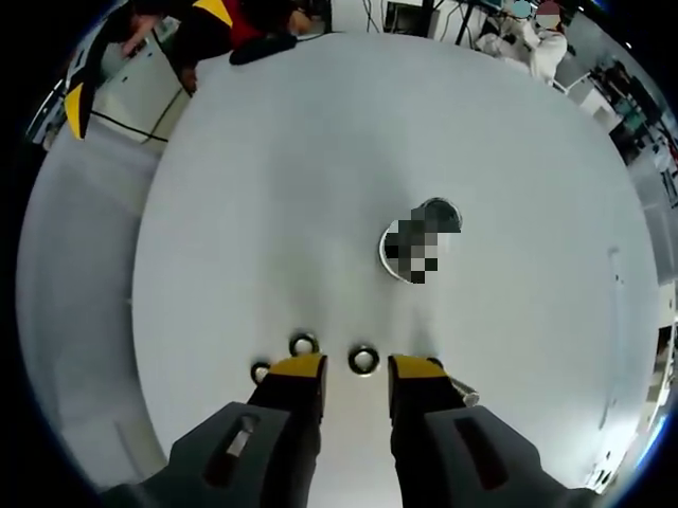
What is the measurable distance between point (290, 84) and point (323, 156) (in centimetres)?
13.0

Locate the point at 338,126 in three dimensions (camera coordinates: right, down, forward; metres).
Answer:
(-0.007, -0.116, 0.173)

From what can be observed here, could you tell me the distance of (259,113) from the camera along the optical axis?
7.11 inches

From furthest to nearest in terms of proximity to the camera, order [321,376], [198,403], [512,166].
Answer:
[512,166] → [198,403] → [321,376]

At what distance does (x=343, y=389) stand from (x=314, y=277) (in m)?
0.074

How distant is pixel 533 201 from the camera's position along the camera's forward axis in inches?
6.18

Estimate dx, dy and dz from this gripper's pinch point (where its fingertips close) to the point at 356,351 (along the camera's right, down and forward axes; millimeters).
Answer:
(2, -5, 3)

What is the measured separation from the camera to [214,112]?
187 millimetres

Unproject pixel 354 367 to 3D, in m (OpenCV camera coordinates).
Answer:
(0.005, 0.066, 0.126)

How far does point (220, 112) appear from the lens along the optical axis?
0.609 ft

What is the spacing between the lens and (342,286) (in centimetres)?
13.9

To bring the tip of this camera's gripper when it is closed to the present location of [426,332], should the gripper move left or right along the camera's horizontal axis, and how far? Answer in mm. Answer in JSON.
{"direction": "right", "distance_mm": 46}

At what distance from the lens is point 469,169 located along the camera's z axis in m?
0.163

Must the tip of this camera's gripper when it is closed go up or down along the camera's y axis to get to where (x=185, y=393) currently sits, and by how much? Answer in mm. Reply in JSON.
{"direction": "down", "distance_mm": 42}

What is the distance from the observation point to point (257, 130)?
174 mm

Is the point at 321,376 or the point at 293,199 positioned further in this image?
the point at 293,199

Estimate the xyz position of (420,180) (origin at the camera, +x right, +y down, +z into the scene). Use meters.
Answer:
(0.056, -0.060, 0.158)

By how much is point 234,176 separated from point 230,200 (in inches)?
0.93

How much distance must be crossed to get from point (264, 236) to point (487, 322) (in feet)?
0.550

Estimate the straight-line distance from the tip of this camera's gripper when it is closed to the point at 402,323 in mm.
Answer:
38

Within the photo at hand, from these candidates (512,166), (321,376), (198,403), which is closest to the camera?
(321,376)

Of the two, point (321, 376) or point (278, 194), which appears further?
point (278, 194)

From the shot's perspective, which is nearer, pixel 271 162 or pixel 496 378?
pixel 496 378

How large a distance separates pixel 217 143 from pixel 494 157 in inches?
10.61

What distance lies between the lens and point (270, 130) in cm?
17.3

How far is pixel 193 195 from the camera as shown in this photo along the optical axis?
158 millimetres

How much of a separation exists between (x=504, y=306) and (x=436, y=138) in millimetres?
153
